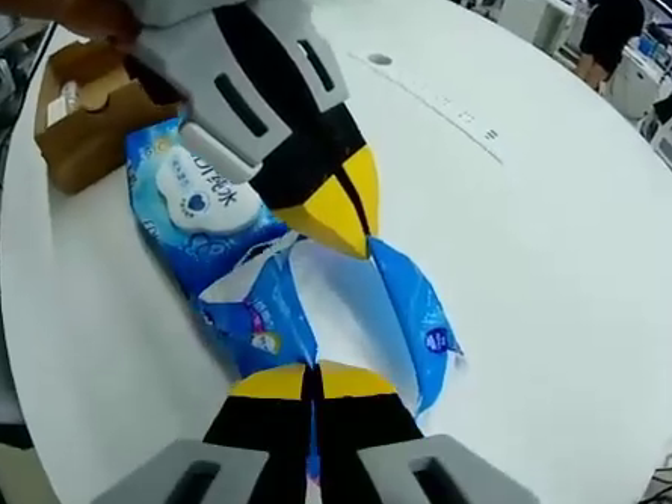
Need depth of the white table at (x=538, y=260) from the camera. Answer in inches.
About 11 inches from the camera.
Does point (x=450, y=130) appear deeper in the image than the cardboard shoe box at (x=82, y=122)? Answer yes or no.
Yes.
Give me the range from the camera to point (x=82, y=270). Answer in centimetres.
The depth is 22 centimetres.
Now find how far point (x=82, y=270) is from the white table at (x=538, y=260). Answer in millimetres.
436 millimetres
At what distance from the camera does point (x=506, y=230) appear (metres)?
The depth is 0.29 metres.
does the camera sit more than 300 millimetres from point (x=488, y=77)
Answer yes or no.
Yes.
